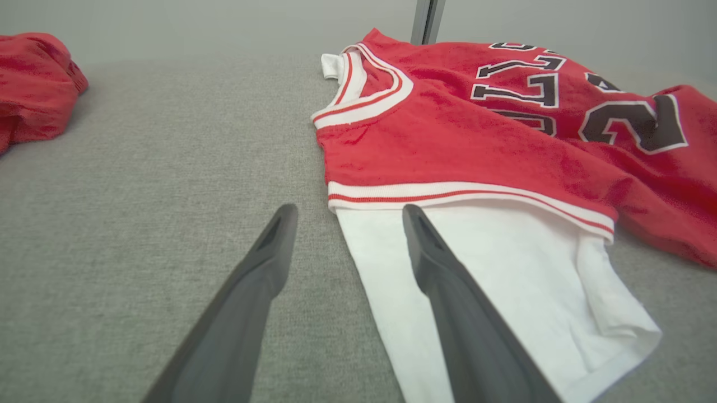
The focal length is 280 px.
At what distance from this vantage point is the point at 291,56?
0.343 m

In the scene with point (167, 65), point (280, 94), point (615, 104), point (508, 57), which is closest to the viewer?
point (615, 104)

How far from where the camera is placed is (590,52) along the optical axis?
2.284ft

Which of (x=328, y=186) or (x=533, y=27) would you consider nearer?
(x=328, y=186)

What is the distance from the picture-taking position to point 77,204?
15.7cm

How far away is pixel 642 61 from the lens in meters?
0.719

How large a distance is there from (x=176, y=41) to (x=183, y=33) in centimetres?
2.7

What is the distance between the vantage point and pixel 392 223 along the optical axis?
15.1 cm

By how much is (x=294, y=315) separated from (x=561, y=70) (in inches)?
9.64

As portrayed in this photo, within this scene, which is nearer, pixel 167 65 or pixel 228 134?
pixel 228 134

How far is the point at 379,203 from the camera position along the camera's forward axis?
158 millimetres

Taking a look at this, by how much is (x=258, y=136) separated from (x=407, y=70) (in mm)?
155

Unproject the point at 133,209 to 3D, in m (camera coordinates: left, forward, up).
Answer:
(0.131, 0.156, -0.009)

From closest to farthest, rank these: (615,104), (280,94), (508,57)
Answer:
1. (615,104)
2. (508,57)
3. (280,94)

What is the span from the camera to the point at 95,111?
0.761ft

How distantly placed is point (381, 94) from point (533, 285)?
0.162 m

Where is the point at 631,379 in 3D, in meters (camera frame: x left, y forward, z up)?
(-0.120, 0.112, -0.082)

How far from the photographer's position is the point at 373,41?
0.311m

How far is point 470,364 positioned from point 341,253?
93 mm

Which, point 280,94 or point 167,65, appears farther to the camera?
point 167,65

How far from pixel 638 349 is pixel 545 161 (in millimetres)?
105

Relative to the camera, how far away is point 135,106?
0.782ft

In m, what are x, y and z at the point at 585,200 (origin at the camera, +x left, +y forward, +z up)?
(-0.130, 0.154, -0.003)
